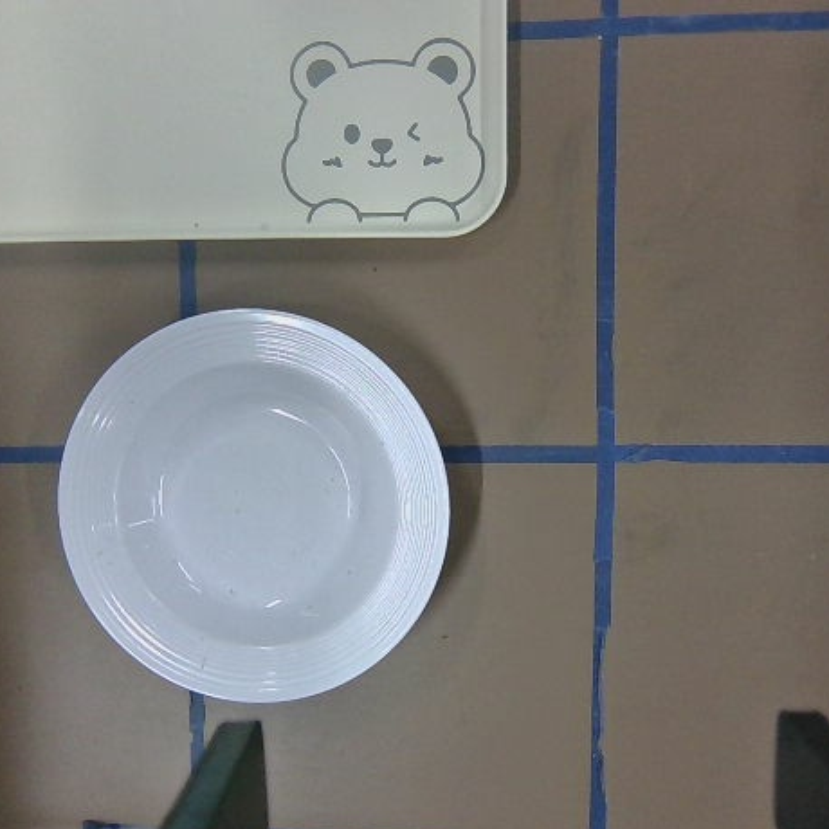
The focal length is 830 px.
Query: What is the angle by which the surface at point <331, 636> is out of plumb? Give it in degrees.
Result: 70°
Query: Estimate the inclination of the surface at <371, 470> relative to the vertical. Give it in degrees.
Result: 55°
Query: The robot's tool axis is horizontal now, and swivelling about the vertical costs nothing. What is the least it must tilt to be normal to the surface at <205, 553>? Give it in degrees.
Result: 78°
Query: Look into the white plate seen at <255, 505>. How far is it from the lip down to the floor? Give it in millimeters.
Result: 28mm
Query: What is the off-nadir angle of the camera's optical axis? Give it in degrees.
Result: 8°
